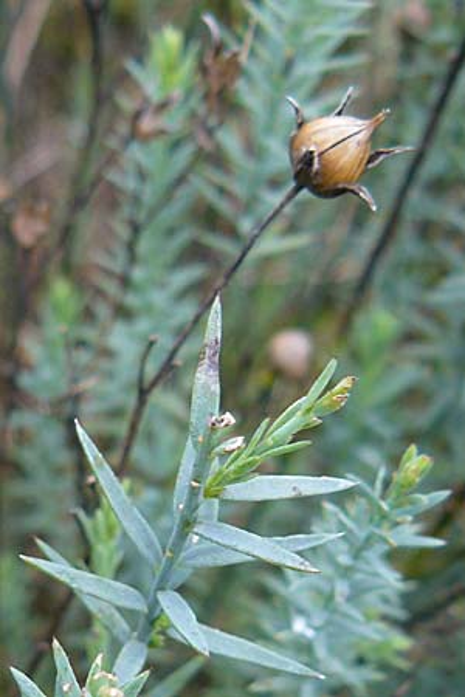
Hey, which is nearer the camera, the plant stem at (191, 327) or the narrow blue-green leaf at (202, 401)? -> the narrow blue-green leaf
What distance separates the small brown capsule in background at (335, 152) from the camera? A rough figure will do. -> 15 centimeters
